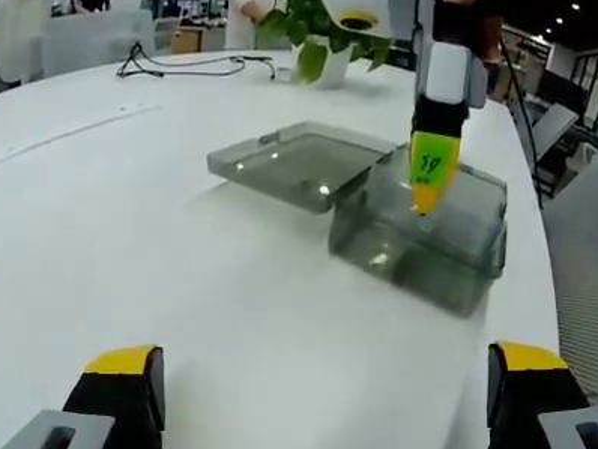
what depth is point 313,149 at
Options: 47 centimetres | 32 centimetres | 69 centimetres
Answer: 32 centimetres
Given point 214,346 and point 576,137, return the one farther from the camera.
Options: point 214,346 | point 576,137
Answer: point 576,137
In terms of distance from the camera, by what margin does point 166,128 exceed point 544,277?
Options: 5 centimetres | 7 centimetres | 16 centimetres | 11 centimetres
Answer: 16 centimetres
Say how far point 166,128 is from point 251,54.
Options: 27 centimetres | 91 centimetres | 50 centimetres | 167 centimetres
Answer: 91 centimetres
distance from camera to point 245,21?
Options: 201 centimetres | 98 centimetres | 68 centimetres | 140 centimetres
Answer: 140 centimetres
